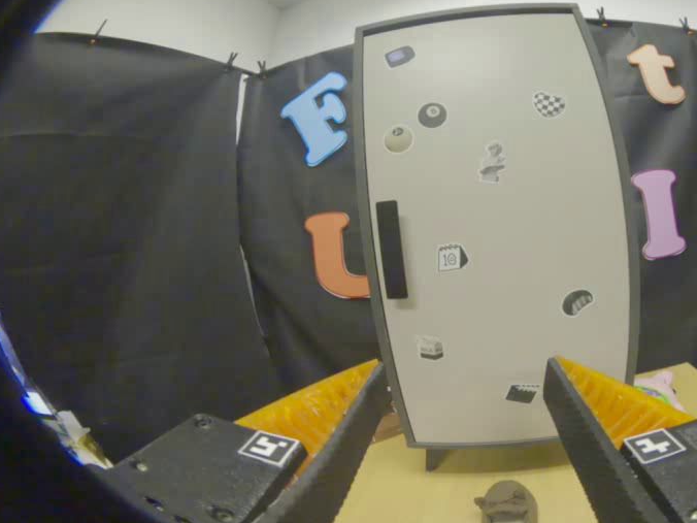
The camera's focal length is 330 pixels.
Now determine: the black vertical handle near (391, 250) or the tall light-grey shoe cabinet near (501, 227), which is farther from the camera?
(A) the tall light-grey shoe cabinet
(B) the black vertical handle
B
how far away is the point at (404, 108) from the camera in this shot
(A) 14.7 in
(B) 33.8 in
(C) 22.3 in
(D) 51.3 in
A
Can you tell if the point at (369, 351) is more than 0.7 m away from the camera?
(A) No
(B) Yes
B
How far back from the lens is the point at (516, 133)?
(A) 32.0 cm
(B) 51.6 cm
A
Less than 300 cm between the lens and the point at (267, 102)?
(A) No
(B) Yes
B
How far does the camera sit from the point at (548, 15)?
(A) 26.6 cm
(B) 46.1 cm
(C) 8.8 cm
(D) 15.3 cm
A
